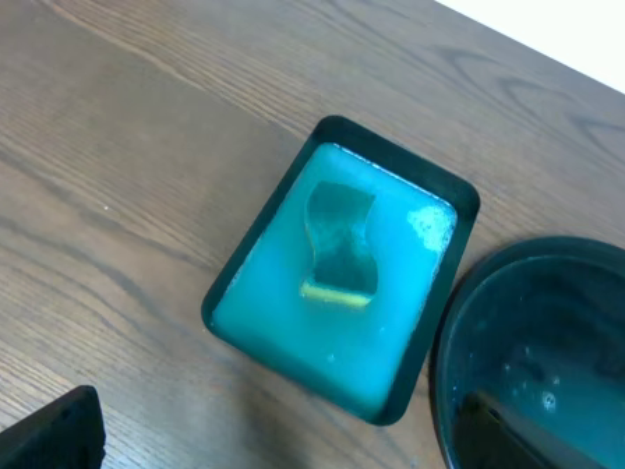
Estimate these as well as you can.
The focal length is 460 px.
The left/right gap between the gripper fingers and the green sponge near (342, 279) measures 5.5 cm to the right.
The gripper's remaining advance to be level with the green sponge near (342, 279) is 29.0 cm.
